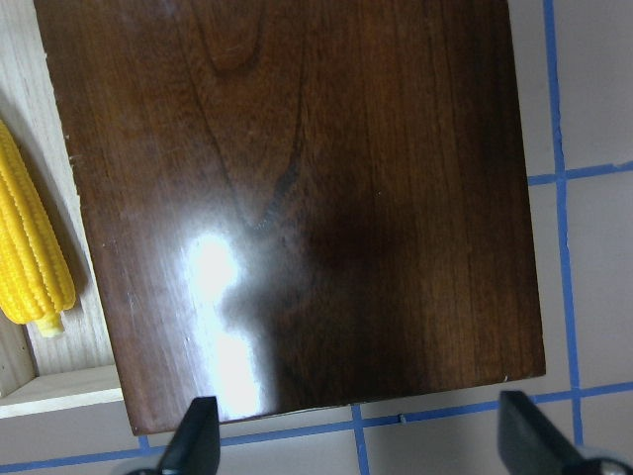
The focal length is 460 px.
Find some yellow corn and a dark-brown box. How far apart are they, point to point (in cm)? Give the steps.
Yellow corn: at (30, 248), depth ≈ 42.3 cm
Dark-brown box: at (298, 198), depth ≈ 26.7 cm
Offset in the image plane ≈ 25.7 cm
Depth offset = 42.3 - 26.7 = 15.6 cm
Distance = sqrt(offset in the image plane^2 + depth offset^2) = sqrt(25.7^2 + 15.6^2) = 30.1 cm
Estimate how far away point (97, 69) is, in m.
0.258
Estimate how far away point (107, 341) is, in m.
0.505
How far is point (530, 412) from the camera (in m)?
0.128
